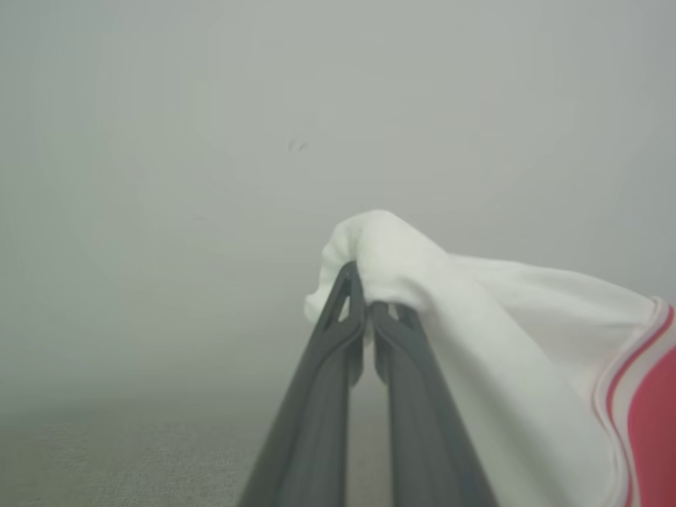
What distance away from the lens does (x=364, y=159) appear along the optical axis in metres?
0.44

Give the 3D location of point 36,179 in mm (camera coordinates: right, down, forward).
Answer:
(-332, -83, 437)

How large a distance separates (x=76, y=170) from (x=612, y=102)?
2.098 feet

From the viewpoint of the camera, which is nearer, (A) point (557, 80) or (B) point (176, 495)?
(B) point (176, 495)

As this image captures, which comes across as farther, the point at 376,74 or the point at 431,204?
the point at 431,204

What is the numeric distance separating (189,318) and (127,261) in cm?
10.2

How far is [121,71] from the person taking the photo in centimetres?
40.1

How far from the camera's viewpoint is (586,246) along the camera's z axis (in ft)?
1.64

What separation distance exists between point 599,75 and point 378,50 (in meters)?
0.26

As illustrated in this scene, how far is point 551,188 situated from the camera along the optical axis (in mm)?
465

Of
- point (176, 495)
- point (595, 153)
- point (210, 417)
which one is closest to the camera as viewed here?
point (176, 495)

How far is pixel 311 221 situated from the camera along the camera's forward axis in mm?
466

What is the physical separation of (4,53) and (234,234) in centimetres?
27.8

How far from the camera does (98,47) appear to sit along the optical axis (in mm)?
392

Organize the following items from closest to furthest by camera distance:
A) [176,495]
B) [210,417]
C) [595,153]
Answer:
[176,495] → [210,417] → [595,153]

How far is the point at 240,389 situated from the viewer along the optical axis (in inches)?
21.63

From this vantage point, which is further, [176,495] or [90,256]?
[90,256]

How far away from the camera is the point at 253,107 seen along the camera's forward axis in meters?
0.42

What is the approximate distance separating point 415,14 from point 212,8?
0.21 m

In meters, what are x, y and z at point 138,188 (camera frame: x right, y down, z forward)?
(-0.224, -0.074, 0.444)

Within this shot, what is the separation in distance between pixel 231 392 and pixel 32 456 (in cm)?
23.9

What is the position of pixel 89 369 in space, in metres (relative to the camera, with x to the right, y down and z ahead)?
(-0.322, 0.151, 0.517)

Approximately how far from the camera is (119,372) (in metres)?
0.53
